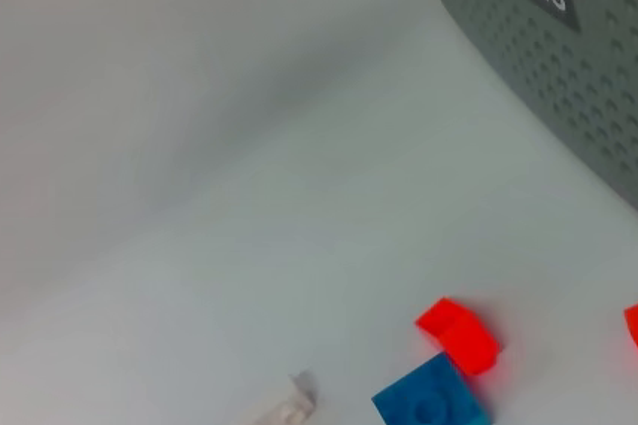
narrower than 1.2 inches, the red wedge-shaped block?
a: Yes
b: No
a
